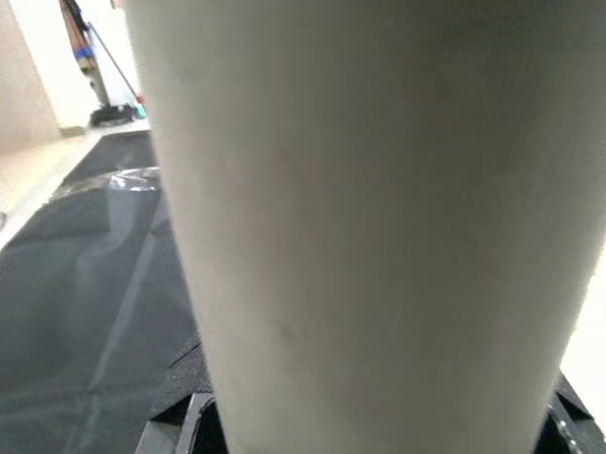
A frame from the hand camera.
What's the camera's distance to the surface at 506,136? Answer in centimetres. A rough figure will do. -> 5 centimetres
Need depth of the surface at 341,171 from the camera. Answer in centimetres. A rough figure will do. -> 5 centimetres
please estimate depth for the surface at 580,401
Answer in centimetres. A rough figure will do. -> 7 centimetres
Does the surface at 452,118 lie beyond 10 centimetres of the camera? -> no
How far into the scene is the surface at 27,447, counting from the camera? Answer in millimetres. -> 246 millimetres
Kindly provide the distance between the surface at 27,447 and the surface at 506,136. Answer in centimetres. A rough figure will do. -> 31 centimetres
